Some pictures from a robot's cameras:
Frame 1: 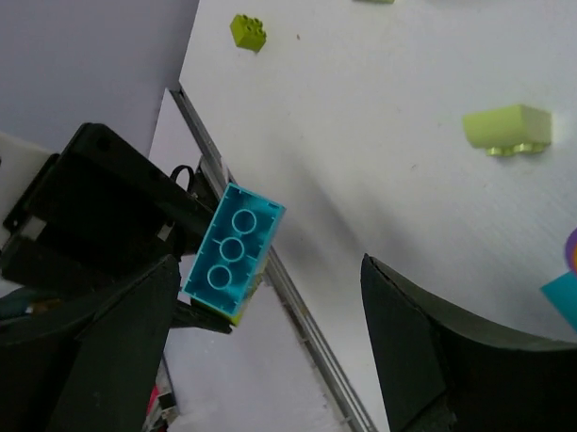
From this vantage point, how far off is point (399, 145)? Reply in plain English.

The z-distance from the camera to point (399, 145) is 30.7cm.

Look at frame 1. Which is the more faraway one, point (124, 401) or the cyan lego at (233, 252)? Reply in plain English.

Of point (124, 401) and the cyan lego at (233, 252), the one farther from the camera is the cyan lego at (233, 252).

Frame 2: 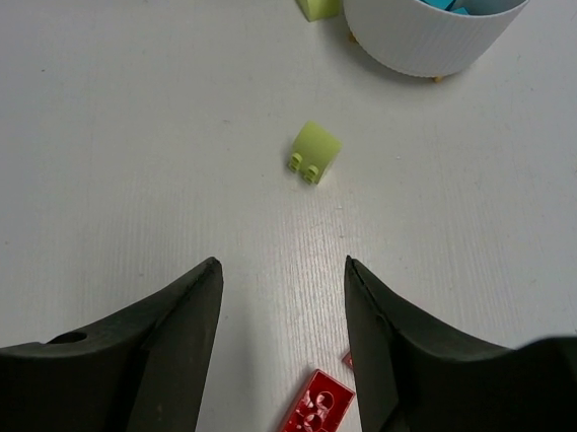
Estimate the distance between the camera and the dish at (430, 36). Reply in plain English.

The camera sees the dish at (430, 36) at a depth of 30.0cm.

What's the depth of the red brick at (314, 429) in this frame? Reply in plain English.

The z-distance from the camera to the red brick at (314, 429) is 26.2cm.

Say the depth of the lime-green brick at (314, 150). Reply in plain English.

The lime-green brick at (314, 150) sits 30.0cm from the camera.

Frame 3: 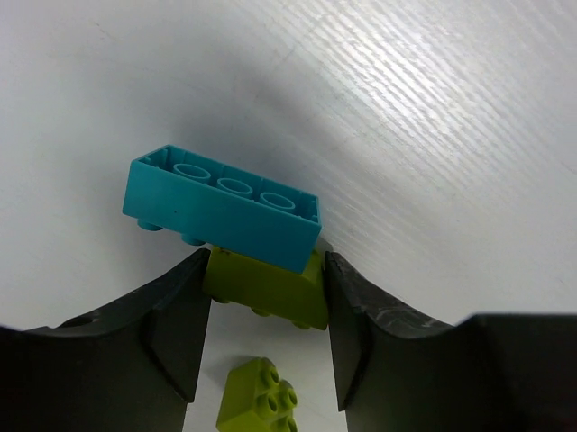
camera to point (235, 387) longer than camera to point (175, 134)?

yes

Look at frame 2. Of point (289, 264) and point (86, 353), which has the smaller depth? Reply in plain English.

Between point (289, 264) and point (86, 353), the one closer to the camera is point (86, 353).

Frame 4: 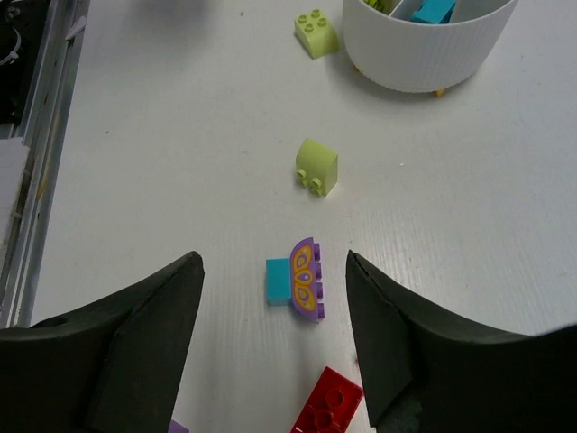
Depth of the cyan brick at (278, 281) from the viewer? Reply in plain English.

The distance between the camera and the cyan brick at (278, 281) comes out to 27.1cm.

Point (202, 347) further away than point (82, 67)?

no

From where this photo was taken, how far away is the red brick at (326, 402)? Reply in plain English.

The red brick at (326, 402) lies at roughly 24.5cm from the camera.

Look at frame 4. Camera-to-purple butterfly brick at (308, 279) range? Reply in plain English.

The purple butterfly brick at (308, 279) is at a depth of 26.9cm.

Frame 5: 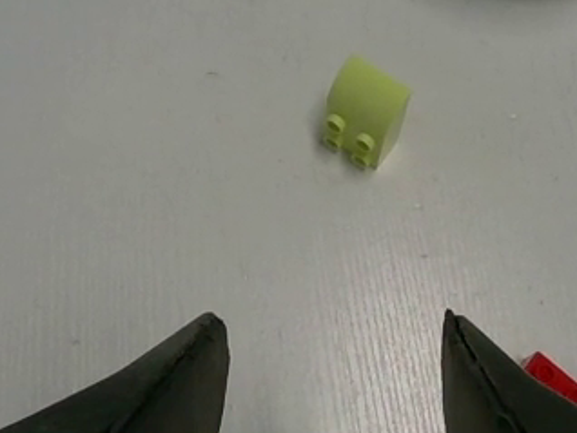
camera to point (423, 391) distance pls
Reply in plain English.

In this image, the depth of point (423, 391) is roughly 30.3cm.

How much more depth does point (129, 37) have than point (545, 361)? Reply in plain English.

Relative to the camera, point (129, 37) is deeper than point (545, 361) by 8.0cm.

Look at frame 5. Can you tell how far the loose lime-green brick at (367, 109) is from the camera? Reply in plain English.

Along the camera's viewing axis, the loose lime-green brick at (367, 109) is 31.2cm out.

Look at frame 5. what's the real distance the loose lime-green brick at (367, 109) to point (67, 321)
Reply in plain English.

The distance separating the loose lime-green brick at (367, 109) and point (67, 321) is roughly 15.9cm.

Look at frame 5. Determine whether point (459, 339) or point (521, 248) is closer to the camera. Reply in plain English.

Out of point (459, 339) and point (521, 248), closest to the camera is point (459, 339).

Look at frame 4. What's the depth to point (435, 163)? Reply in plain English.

From the lens, point (435, 163) is about 32.7cm away.

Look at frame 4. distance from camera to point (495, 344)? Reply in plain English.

Point (495, 344) has a depth from the camera of 4.3cm.

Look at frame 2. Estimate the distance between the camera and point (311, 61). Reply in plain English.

The distance from the camera to point (311, 61) is 36.9cm.

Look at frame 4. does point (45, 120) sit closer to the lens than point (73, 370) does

no

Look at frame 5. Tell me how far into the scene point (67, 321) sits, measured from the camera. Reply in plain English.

Looking through the camera, point (67, 321) is about 31.6cm away.

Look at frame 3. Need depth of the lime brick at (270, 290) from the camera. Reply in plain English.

The range from the camera to the lime brick at (270, 290) is 12.7cm.

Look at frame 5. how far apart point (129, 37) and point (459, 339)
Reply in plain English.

The direct distance between point (129, 37) and point (459, 339) works out to 29.2cm.

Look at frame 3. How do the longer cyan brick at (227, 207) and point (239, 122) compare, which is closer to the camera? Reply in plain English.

In the depth comparison of the longer cyan brick at (227, 207) and point (239, 122), the closer one is the longer cyan brick at (227, 207).

